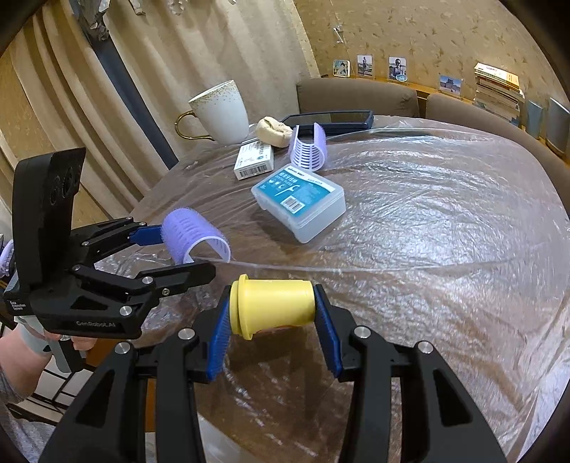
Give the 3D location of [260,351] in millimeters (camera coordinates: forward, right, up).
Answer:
(135, -10, -76)

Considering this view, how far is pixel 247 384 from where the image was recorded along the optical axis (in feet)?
0.401

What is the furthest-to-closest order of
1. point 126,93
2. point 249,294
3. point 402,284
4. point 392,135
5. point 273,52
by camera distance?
point 273,52
point 126,93
point 392,135
point 402,284
point 249,294

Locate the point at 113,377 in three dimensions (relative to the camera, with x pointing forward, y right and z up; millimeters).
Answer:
(44, -50, -43)

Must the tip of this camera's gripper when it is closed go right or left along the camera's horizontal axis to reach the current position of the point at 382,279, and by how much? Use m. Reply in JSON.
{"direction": "right", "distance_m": 0.073}

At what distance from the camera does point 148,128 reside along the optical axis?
100.8 cm

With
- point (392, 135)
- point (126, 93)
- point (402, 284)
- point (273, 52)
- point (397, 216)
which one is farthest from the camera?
point (273, 52)

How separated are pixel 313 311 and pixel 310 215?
0.285 feet

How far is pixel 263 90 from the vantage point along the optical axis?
1237 mm

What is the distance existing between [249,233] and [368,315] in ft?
0.434

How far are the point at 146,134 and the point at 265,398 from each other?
4.524 feet

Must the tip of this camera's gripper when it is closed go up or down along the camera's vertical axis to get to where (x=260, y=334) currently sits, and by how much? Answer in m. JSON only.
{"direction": "down", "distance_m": 0.030}

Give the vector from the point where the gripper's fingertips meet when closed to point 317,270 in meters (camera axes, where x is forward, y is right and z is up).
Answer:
(0.032, 0.031, 0.014)

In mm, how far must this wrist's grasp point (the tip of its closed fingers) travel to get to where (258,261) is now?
62

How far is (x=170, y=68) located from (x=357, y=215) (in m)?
1.351

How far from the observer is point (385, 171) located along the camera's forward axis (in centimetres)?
20.3

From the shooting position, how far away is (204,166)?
359mm

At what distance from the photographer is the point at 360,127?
0.255 meters

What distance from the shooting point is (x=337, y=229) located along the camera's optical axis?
179mm

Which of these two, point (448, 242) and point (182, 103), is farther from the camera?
point (182, 103)

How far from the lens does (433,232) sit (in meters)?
0.142

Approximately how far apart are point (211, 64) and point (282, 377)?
4.842ft

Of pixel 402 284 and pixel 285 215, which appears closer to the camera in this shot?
pixel 402 284

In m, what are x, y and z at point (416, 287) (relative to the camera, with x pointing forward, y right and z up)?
(0.123, 0.095, -0.032)

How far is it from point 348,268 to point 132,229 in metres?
0.192

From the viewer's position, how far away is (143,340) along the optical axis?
16.8 centimetres

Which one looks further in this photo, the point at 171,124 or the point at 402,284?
the point at 171,124
